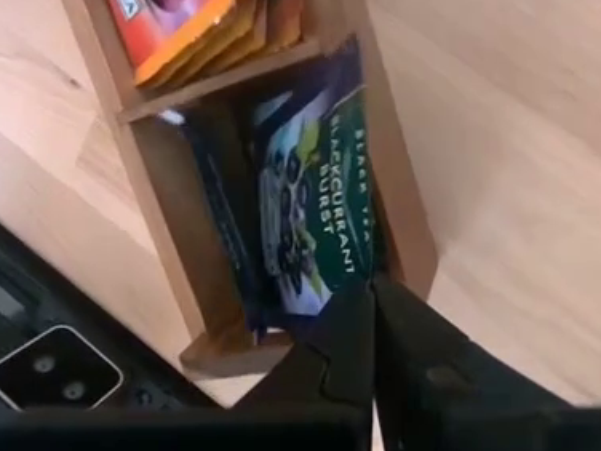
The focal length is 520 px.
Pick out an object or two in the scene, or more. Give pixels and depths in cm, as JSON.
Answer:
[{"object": "blue sachet", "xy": [307, 195], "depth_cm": 13.8}]

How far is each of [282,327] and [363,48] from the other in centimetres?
9.3

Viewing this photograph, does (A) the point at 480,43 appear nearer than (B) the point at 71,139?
Yes

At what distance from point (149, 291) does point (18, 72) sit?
0.115m

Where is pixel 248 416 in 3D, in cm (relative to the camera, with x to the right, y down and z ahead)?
(-0.3, 1.3, 3.6)

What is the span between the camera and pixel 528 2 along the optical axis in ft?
0.510

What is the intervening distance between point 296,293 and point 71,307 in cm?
15.9

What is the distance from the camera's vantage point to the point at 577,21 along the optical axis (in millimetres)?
152

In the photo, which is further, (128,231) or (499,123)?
(128,231)

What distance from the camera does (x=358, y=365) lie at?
0.222 feet

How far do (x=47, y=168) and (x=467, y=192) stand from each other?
190 mm

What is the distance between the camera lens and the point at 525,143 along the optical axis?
16.8cm

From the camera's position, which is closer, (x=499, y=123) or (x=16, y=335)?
(x=499, y=123)

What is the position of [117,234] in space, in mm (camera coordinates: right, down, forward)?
(-84, 4, 245)

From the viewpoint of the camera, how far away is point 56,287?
26.7 centimetres

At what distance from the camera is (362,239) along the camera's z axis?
130mm

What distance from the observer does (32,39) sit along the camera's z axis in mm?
229

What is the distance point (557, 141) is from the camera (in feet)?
0.540
